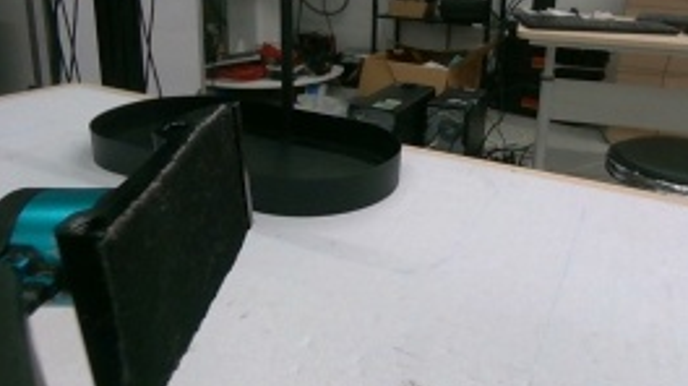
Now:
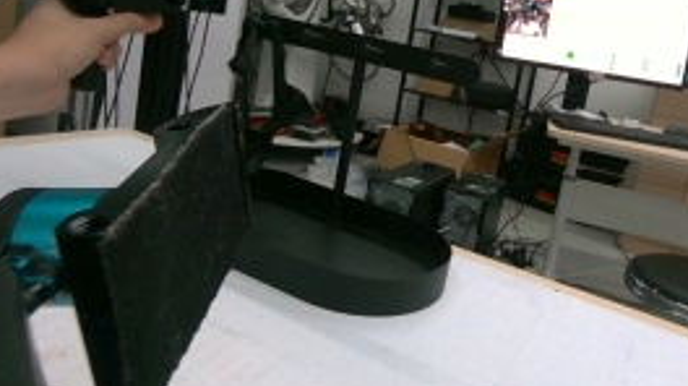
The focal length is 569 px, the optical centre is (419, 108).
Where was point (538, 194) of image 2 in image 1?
[522, 101]
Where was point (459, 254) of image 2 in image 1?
[416, 151]
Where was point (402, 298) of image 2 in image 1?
[353, 195]
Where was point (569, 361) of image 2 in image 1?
[521, 230]
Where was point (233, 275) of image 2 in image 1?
hidden
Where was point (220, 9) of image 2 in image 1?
moved
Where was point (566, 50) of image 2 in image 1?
out of view
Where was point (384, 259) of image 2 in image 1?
[339, 165]
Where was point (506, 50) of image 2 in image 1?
out of view
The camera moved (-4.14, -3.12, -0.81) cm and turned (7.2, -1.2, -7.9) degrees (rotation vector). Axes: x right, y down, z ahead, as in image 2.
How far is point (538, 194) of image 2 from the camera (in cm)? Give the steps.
Match in image 1: (522, 101)
Lens distortion: small
Without the rotation = (522, 101) rotated by (-7.2, 1.2, 7.9) degrees = (530, 188)
Shift in x = 530 - 538 = -8 px, too small to triangulate
Estimated depth ≈ 293.6 cm
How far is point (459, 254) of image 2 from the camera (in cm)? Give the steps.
Match in image 1: (416, 151)
Lens distortion: small
Without the rotation = (416, 151) rotated by (-7.2, 1.2, 7.9) degrees = (417, 224)
Shift in x = 417 - 459 = -42 px
Pixels from centre = 417 - 419 = -2 px
Depth = (focal length * move right - pixels from centre * move ahead) / shift = (569 * (-4.14) - (-2) * (-0.81)) / (-42) = (-2355.66 - 1.62) / (-42) = -2357.28 / (-42) = 56.1 cm
